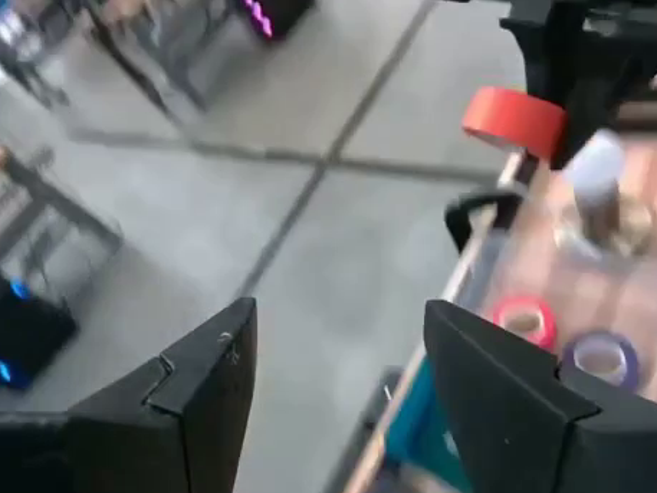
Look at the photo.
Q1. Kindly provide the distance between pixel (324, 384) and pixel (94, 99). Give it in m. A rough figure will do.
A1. 4.6

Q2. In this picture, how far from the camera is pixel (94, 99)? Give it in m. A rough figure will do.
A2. 4.8

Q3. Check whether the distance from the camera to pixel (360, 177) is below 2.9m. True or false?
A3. True

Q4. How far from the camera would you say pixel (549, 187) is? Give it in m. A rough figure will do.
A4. 0.6

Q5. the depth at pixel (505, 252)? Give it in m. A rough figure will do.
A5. 0.6

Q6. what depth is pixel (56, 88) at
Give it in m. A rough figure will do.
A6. 4.9

